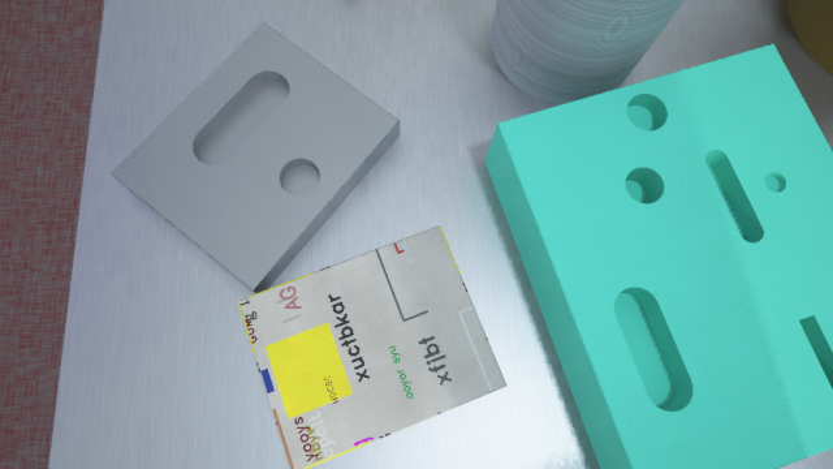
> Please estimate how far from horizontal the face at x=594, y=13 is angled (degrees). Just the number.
89
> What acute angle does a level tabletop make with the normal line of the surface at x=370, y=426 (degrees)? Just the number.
90
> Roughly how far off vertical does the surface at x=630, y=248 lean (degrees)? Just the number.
90
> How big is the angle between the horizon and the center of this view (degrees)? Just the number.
74
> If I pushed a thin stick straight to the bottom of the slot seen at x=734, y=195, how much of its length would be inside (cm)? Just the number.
1
